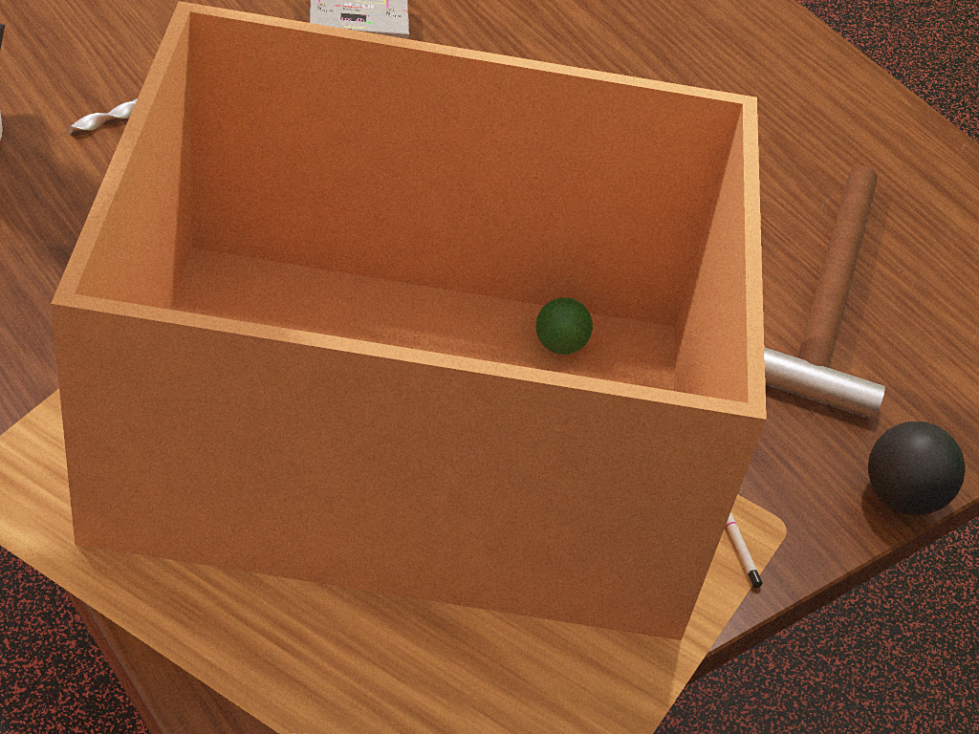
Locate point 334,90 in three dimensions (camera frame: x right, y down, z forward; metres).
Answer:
(-0.108, -0.193, 1.112)

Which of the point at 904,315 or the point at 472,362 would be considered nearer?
the point at 472,362

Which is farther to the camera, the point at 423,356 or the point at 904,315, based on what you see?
the point at 904,315

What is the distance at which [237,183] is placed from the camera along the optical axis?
3.877 feet

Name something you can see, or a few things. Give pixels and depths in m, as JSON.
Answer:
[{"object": "hammer", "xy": [828, 315], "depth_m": 1.241}]

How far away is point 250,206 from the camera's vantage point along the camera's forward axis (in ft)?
3.928

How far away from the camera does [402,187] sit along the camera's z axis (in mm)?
1169

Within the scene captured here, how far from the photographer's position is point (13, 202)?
4.096 feet

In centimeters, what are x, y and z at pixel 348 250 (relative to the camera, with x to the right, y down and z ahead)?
(-10.8, -8.9, 121.9)

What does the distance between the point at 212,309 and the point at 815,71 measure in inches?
25.69

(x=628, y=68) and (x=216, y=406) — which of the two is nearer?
(x=216, y=406)

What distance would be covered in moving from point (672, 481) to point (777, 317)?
0.376m

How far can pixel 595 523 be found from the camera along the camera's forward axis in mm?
966

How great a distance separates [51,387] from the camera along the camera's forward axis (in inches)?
44.24

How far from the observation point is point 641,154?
3.693ft

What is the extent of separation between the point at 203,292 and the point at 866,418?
0.510 metres

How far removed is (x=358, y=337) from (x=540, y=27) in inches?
18.02

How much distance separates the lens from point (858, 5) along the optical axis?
9.661 ft
